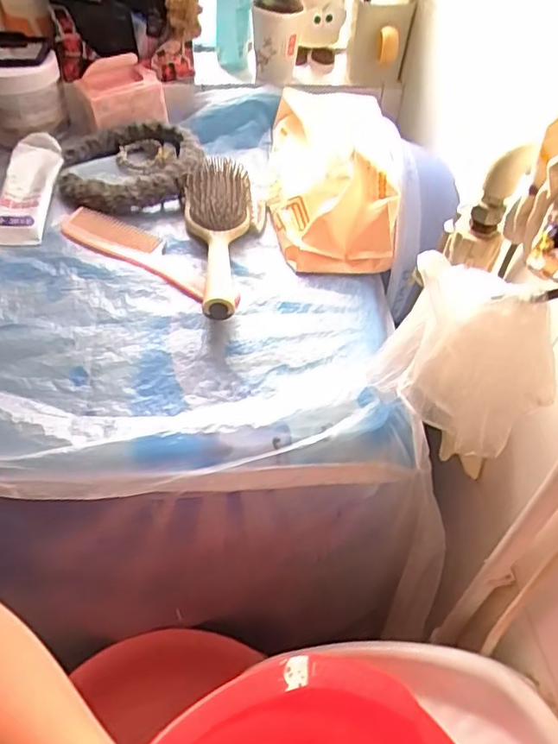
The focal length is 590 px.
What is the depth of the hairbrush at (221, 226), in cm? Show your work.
Edge pixels: (217, 157), (217, 320)
Real span across the view ≈ 16.8 cm
Span in pixels = 320 - 157 = 163 px
Distance = focal length × real span / span in pixels = 590 × 16.8 / 163 = 60.8 cm
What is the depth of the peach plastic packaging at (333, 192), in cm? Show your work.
Edge pixels: (333, 93), (333, 274)
Real span across the view ≈ 20.7 cm
Span in pixels = 274 - 93 = 181 px
Distance = focal length × real span / span in pixels = 590 × 20.7 / 181 = 67.5 cm
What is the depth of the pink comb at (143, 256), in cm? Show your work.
Edge pixels: (66, 216), (204, 282)
Real span across the view ≈ 15.8 cm
Span in pixels = √((204 - 66)² + (282 - 216)²) = 153 px
Distance = focal length × real span / span in pixels = 590 × 15.8 / 153 = 60.9 cm
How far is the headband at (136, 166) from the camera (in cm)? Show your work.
Edge pixels: (57, 186), (204, 152)
Real span across the view ≈ 17.2 cm
Span in pixels = √((204 - 57)² + (186 - 152)²) = 151 px
Distance = focal length × real span / span in pixels = 590 × 17.2 / 151 = 67.2 cm
